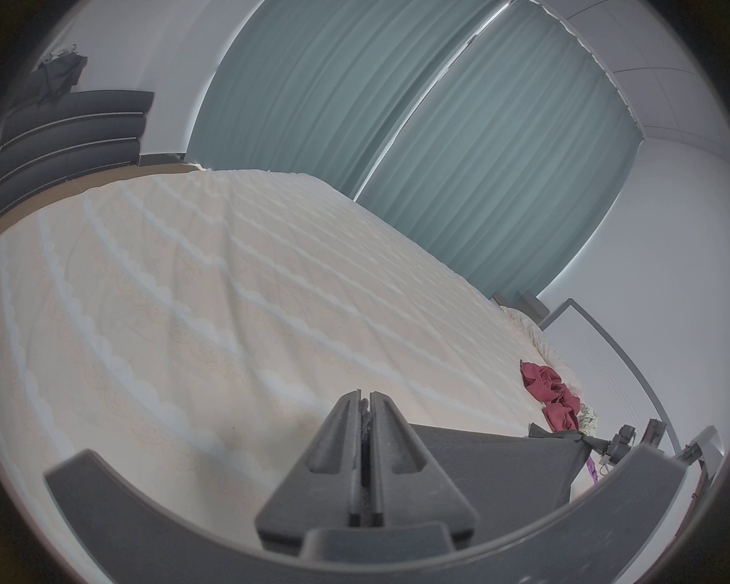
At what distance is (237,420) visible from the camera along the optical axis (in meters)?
0.11

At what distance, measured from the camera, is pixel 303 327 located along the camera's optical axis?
22.1 cm

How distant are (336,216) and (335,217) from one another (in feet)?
0.09

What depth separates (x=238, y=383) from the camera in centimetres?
13.4

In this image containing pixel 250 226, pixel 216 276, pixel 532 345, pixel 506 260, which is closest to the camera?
pixel 216 276

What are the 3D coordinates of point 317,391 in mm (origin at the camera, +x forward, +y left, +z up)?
(172, 44, -93)

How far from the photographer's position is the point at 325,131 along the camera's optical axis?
1.08 meters

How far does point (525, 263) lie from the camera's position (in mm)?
1410

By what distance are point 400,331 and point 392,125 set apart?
4.362 feet

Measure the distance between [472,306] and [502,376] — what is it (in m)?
0.39

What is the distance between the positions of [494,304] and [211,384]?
1438mm

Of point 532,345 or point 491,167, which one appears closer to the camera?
point 532,345

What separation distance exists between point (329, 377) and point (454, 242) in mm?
1451

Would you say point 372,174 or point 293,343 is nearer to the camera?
point 293,343

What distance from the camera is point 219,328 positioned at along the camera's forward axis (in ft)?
0.51

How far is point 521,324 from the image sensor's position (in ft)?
3.74

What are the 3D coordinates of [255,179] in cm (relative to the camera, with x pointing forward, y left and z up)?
(48.7, 31.4, 32.3)

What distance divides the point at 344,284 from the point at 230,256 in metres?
0.18

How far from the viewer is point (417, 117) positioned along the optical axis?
3.240ft

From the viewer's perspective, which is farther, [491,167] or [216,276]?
[491,167]

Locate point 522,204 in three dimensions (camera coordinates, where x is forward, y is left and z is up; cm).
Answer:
(116.5, -116.2, 64.2)

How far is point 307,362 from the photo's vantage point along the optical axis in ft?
0.62

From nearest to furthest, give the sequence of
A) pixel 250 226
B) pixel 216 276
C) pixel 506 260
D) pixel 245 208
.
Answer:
pixel 216 276 → pixel 250 226 → pixel 245 208 → pixel 506 260
